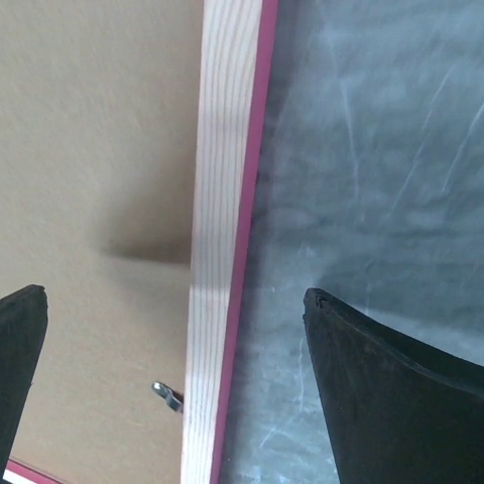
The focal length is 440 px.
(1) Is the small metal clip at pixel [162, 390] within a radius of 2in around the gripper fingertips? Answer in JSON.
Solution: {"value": false}
